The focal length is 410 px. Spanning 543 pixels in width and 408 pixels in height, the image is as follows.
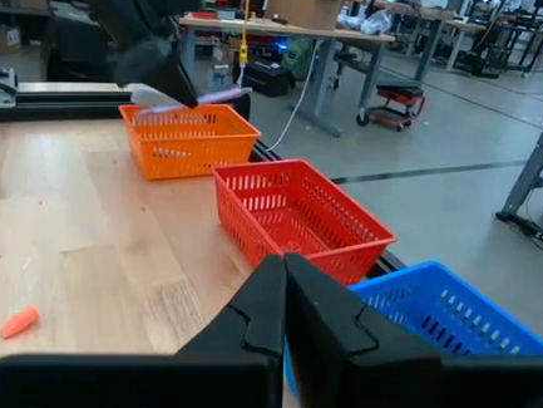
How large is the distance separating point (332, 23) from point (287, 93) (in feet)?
3.200

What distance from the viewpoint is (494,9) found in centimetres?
521.7

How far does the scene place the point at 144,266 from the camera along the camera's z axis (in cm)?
34.0

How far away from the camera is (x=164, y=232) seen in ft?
1.262

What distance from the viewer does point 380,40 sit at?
2967mm

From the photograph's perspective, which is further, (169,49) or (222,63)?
(222,63)

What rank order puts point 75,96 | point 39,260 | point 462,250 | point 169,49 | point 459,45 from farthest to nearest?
point 459,45, point 462,250, point 75,96, point 169,49, point 39,260

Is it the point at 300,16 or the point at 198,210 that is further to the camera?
the point at 300,16

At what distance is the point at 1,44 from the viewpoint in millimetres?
3328

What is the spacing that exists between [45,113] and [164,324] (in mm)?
415

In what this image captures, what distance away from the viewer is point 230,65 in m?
3.593

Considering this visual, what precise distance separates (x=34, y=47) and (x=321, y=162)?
286.7 cm

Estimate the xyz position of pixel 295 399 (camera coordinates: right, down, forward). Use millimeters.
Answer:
(15, 125, 262)

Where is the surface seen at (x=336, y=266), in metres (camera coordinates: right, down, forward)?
(0.050, 0.049, 0.326)

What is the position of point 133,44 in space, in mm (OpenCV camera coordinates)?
(-144, -166, 411)

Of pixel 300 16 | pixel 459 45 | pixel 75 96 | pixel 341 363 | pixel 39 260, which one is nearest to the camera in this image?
pixel 341 363

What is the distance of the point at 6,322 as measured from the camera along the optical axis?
0.862 ft

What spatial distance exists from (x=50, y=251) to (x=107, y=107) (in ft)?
1.063

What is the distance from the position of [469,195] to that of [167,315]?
275.2 centimetres

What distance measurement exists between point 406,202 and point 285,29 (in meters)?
1.281

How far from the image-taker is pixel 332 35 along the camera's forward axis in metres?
2.711

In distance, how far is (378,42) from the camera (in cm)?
297.7
